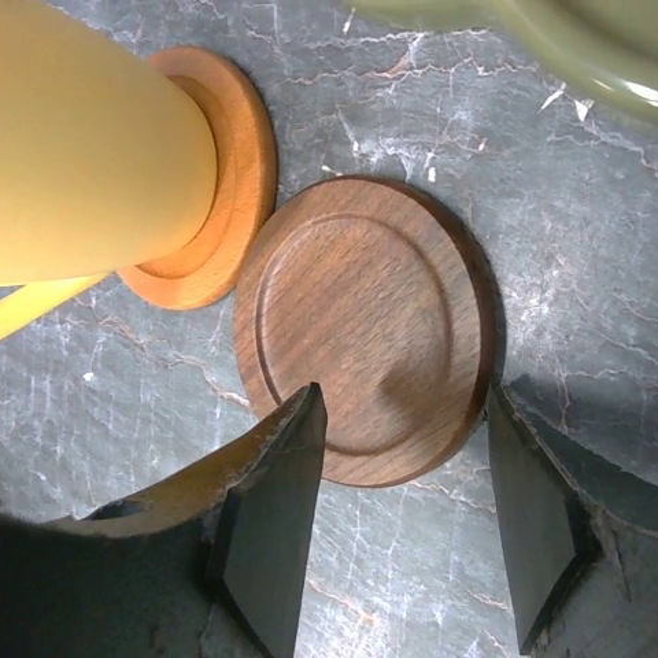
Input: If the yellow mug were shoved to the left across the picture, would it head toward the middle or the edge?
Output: the edge
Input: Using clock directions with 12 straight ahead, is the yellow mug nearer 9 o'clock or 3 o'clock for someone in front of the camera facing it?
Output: 3 o'clock
